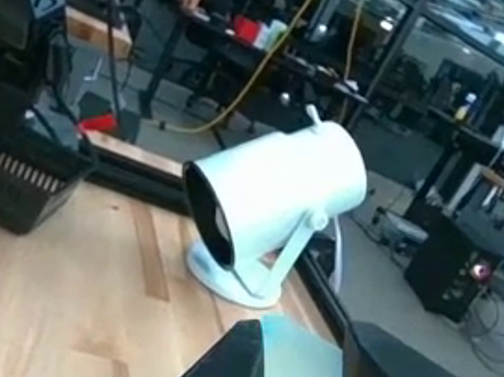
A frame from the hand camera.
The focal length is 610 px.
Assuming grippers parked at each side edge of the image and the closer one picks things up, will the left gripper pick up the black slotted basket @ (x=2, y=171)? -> Yes.
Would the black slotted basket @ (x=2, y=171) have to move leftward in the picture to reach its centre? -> No.
